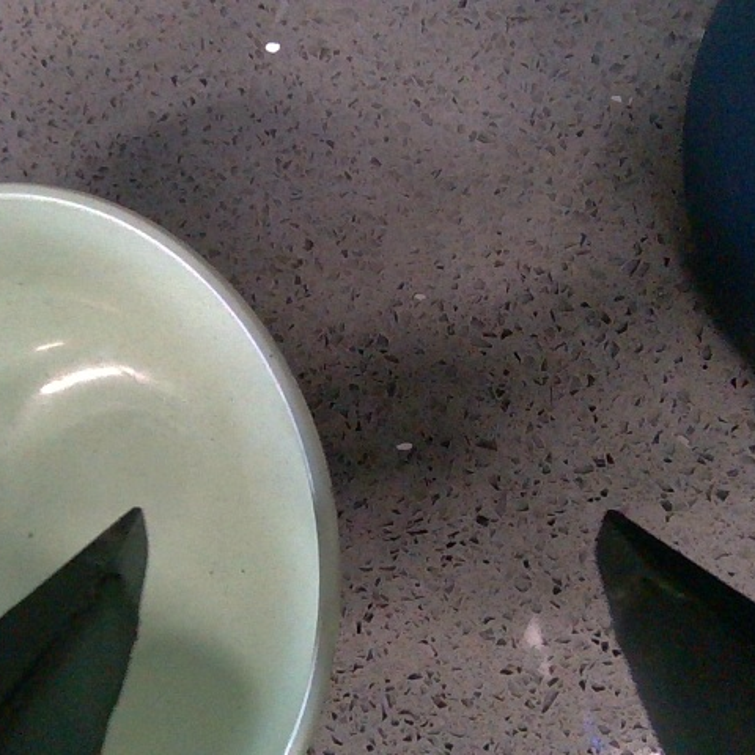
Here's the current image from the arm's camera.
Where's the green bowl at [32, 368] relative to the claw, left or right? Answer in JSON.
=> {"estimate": "left"}
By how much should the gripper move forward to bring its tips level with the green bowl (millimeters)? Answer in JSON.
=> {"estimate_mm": 56}
